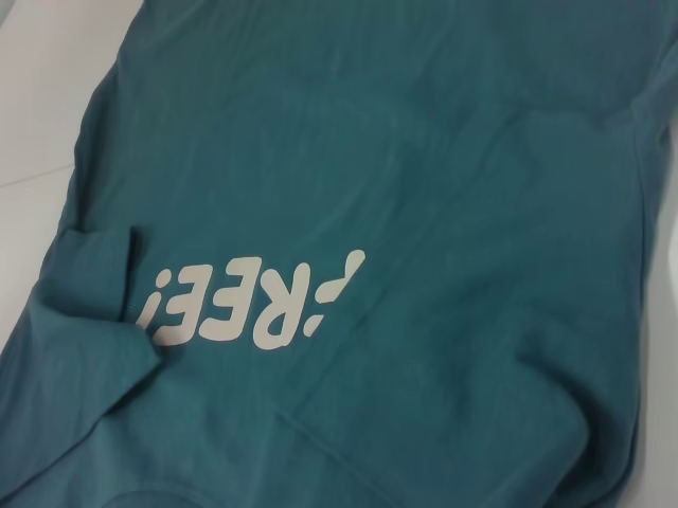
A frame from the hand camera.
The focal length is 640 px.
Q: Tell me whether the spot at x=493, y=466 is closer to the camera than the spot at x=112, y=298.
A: yes
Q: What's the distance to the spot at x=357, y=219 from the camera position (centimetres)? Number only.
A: 35.6
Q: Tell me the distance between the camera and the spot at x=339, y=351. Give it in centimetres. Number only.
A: 31.4
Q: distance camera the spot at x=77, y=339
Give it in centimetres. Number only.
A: 42.0
